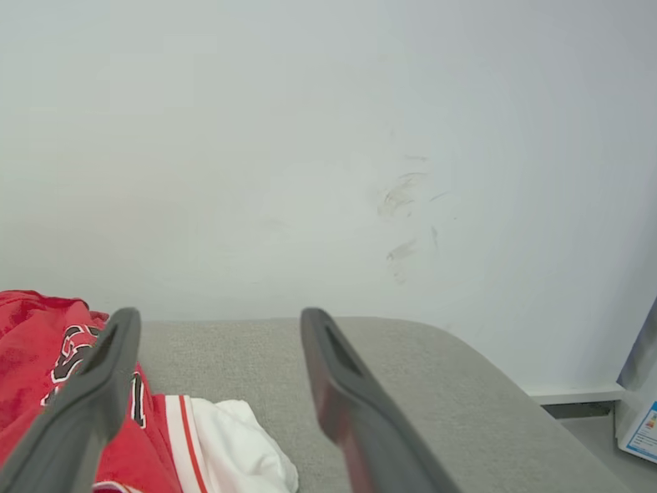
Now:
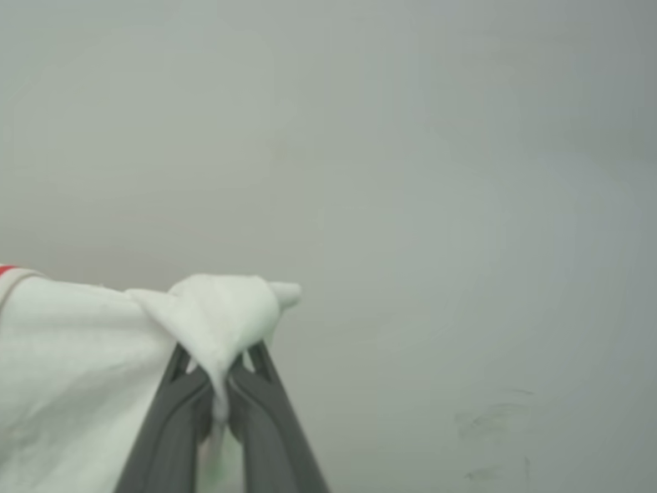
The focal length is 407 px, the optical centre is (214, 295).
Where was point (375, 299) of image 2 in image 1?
[294, 82]
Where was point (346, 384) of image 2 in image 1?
[279, 176]
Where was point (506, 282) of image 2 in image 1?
[396, 55]
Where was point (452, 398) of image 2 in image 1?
[368, 178]
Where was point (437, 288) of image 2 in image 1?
[343, 66]
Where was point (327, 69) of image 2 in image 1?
out of view
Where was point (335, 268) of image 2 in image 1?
[257, 53]
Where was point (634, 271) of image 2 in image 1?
[491, 37]
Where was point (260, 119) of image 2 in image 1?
out of view
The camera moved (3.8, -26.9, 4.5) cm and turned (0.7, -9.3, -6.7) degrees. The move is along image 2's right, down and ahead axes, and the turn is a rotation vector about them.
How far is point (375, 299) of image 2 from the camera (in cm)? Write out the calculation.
Match in image 1: (294, 82)
Lens distortion: small
Corrected for the turn = (294, 82) rotated by (-0.7, 9.3, 6.7) degrees = (390, 93)
Shift in y = 93 - 299 = -206 px
Pixels from centre = 93 - 295 = -202 px
Depth = (focal length * move down - pixels from centre * move ahead) / shift = (407 * (-26.9) - (-202) * 4.5) / (-206) = (-10948.3 - (-909)) / (-206) = -10039.3 / (-206) = 48.7 cm
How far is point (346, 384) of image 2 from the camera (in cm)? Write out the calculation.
Match in image 1: (279, 176)
Lens distortion: small
Corrected for the turn = (279, 176) rotated by (-0.7, 9.3, 6.7) degrees = (363, 189)
Shift in y = 189 - 384 = -195 px
Pixels from centre = 189 - 295 = -106 px
Depth = (focal length * move down - pixels from centre * move ahead) / shift = (407 * (-26.9) - (-106) * 4.5) / (-195) = (-10948.3 - (-477)) / (-195) = -10471.3 / (-195) = 53.7 cm
